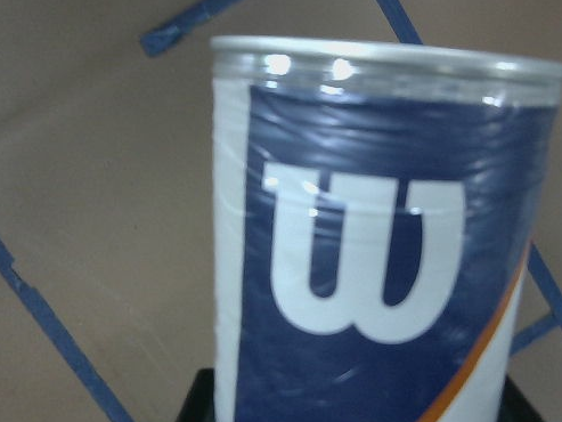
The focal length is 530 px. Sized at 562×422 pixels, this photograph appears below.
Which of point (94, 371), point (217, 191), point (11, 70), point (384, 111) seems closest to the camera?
point (384, 111)

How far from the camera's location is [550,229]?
0.957 ft

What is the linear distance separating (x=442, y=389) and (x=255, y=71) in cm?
8.9

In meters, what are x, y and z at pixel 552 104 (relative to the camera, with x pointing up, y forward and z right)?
(0.038, 0.184, 0.098)

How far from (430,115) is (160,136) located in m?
0.18

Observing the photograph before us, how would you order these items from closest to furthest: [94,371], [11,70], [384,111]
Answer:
[384,111] < [11,70] < [94,371]

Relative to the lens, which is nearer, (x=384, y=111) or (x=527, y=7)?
(x=384, y=111)

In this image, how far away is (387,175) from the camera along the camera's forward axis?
4.84 inches

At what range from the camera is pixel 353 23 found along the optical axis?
27.0cm

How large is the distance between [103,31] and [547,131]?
21.2 centimetres

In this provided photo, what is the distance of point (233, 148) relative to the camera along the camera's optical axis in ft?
0.44

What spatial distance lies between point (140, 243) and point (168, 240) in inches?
0.56

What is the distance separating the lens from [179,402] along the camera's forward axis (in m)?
0.29

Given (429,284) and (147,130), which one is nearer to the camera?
(429,284)

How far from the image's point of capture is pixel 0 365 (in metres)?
0.29

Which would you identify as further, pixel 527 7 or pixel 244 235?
pixel 527 7

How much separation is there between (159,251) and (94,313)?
47mm

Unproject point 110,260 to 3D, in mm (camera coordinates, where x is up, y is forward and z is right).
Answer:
(-26, 282, -89)

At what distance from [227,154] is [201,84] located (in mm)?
145

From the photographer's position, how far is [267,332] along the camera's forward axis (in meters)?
0.13

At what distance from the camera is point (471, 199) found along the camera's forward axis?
129 mm

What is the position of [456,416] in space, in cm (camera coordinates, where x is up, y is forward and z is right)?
(-4.9, 12.5, 4.2)

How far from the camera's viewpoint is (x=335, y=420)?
4.92 inches
